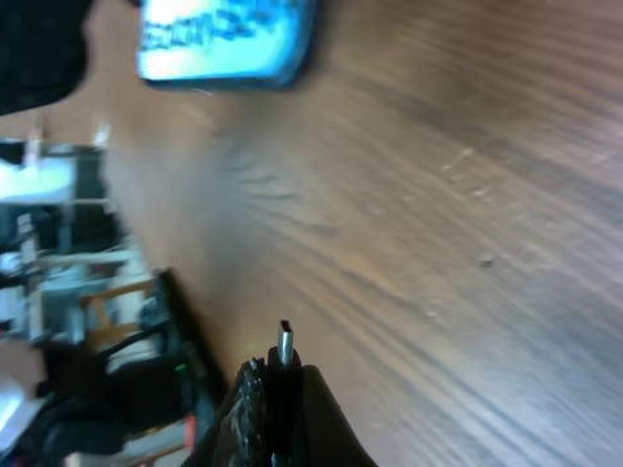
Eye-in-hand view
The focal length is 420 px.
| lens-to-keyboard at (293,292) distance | Keyboard not found. |
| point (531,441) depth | 0.18m. |
